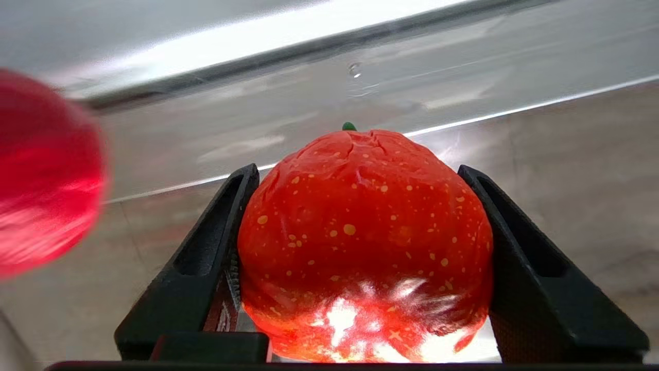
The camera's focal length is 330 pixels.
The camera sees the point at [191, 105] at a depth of 225 millimeters.
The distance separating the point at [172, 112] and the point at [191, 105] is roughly 14 millimeters.
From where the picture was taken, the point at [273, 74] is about 220 millimeters away.
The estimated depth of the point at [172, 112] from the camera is 226 millimeters.
